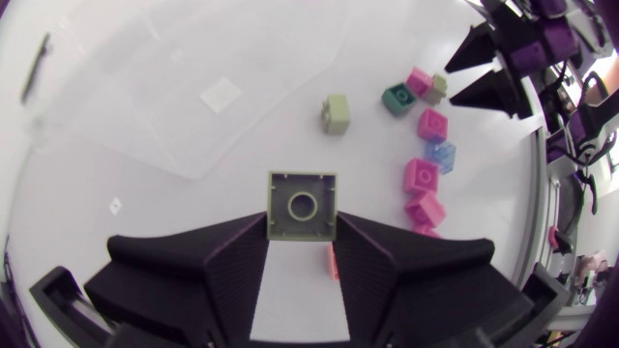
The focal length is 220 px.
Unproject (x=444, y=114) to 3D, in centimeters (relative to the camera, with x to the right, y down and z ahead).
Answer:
(19.6, -5.9, 24.8)

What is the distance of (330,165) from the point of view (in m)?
0.215

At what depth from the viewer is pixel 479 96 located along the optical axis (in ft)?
0.551

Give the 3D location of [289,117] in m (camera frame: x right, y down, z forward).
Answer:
(-0.012, -0.043, 0.233)

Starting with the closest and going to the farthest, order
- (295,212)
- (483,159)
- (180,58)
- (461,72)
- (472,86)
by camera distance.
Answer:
(295,212) < (472,86) < (483,159) < (180,58) < (461,72)

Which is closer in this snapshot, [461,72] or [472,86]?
[472,86]

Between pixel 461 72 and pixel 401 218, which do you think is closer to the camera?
pixel 401 218

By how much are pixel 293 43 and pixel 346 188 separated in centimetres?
21.0

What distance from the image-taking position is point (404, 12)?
1.119 ft

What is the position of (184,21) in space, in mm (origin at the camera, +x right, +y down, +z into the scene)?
(-211, -247, 301)

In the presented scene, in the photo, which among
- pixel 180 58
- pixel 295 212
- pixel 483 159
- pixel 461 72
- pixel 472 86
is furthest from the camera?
pixel 461 72

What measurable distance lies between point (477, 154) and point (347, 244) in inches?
10.86

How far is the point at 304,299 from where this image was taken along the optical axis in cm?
16.9

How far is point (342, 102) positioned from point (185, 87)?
0.644 ft

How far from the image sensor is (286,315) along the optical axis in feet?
0.531

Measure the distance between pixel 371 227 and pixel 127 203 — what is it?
25.2 centimetres

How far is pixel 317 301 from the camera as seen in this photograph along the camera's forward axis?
0.552ft

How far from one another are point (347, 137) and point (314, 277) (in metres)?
0.144

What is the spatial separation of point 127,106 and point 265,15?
0.842 feet

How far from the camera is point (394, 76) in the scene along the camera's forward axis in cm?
26.5

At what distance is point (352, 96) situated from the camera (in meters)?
0.248

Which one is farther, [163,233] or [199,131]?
[199,131]

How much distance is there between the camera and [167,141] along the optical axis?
21.6cm
